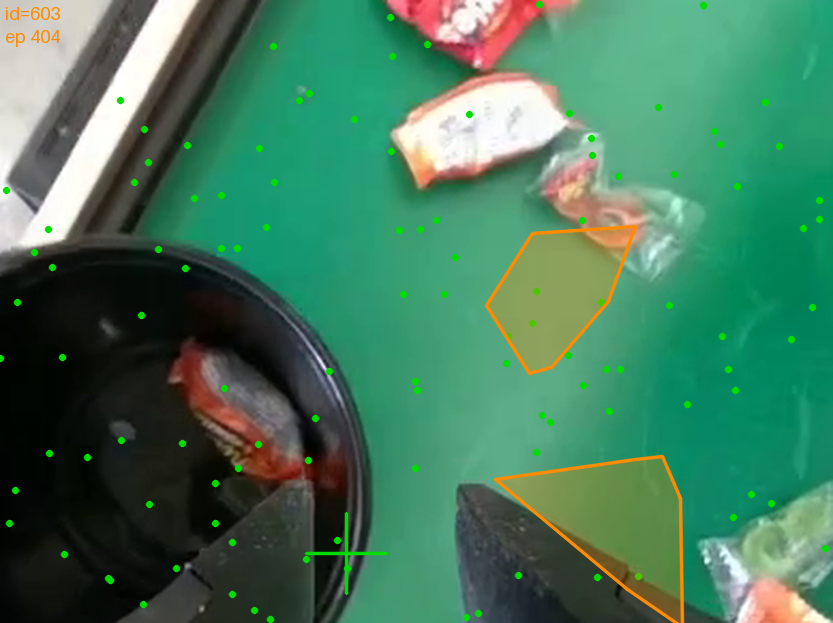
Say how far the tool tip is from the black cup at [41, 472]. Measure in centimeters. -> 22.9 centimetres
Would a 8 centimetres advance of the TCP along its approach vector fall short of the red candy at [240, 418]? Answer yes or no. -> Yes
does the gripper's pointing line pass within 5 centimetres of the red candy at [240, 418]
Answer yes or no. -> No
